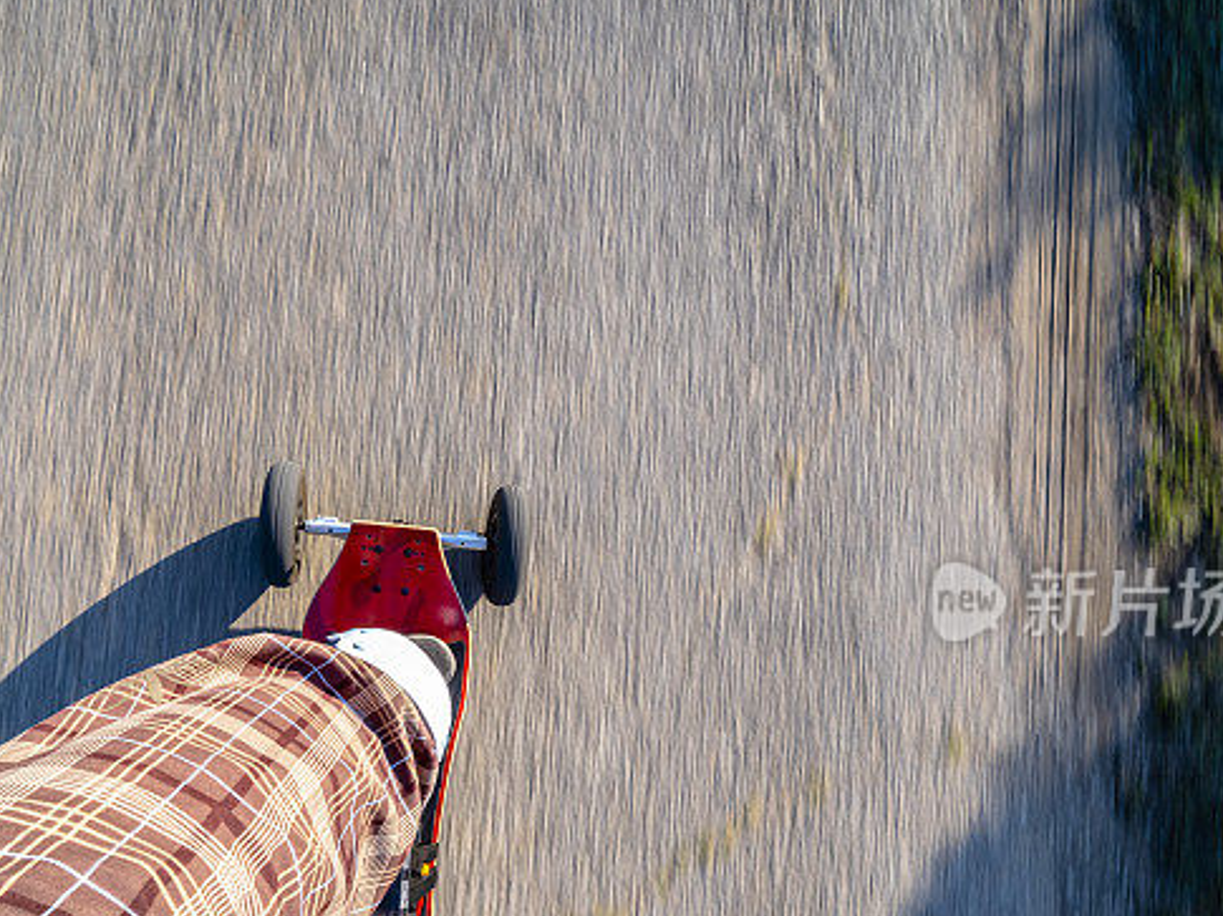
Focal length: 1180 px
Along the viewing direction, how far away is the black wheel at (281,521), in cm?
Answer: 190.3 cm
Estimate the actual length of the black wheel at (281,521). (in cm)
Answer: 20.0 cm
